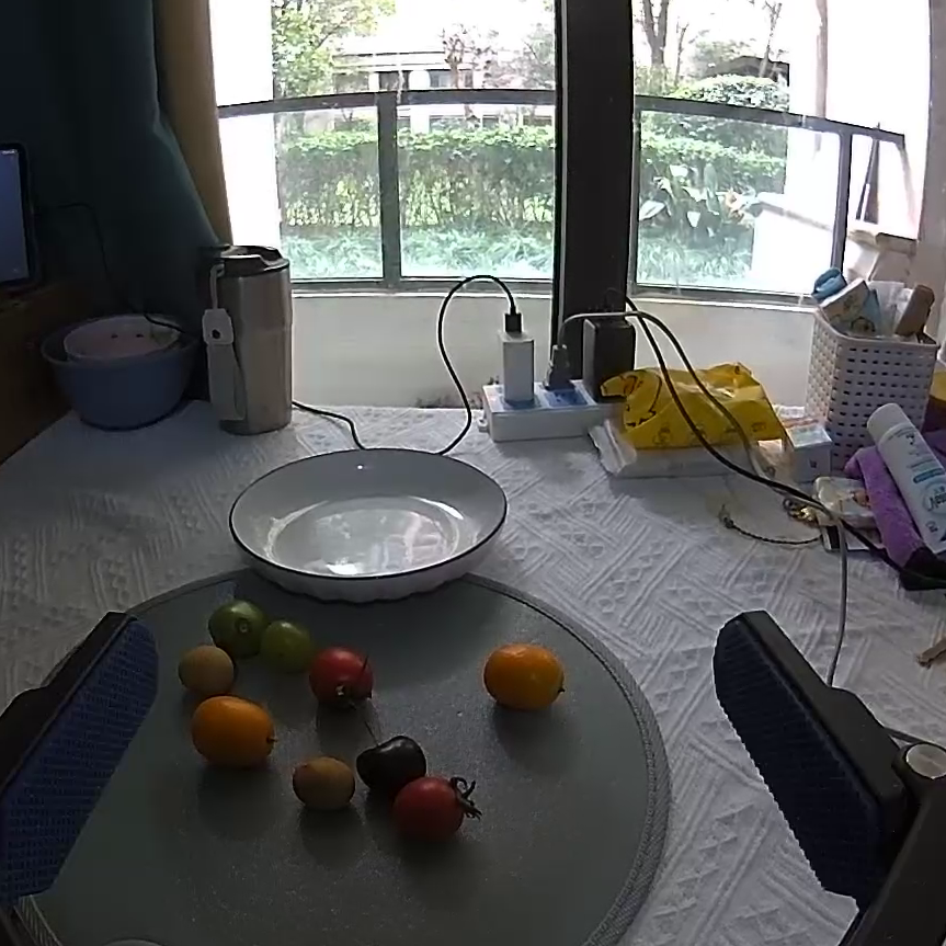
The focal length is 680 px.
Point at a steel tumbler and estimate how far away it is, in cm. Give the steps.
Location: (248, 338)
Edges: (247, 246), (247, 435)
Span in pixels = 435 − 246 = 189 px
True span ≈ 17.1 cm
Depth = focal length × true span / span in pixels = 680 × 17.1 / 189 = 61.5 cm
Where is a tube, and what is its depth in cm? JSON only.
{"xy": [927, 487], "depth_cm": 36.3}
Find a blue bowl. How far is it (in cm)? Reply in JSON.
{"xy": [120, 371], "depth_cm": 55.7}
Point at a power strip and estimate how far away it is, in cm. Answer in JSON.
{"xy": [542, 415], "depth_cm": 58.0}
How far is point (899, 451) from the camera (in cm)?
38.9
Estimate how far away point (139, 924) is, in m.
0.18
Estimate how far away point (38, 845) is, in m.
0.06
